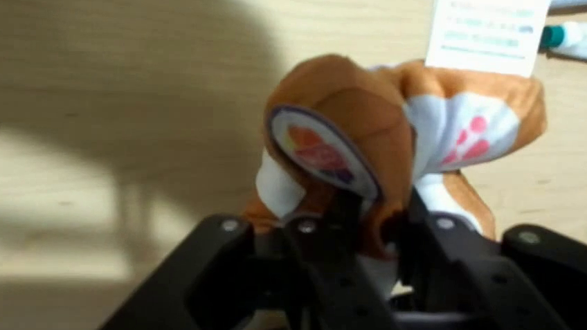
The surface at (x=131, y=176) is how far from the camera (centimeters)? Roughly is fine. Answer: Roughly 23 cm.
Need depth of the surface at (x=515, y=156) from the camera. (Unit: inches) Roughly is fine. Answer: I'd estimate 12 in.
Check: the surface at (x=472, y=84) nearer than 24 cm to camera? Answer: Yep
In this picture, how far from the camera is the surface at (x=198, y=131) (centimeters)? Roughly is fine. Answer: It's roughly 23 cm from the lens.
